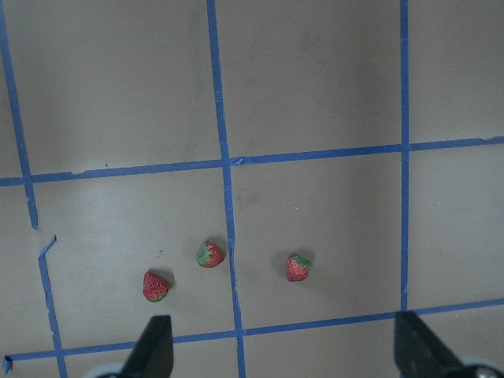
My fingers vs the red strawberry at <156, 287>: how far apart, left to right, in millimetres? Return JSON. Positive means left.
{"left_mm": 136}

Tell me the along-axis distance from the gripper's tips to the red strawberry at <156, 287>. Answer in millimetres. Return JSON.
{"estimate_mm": 286}

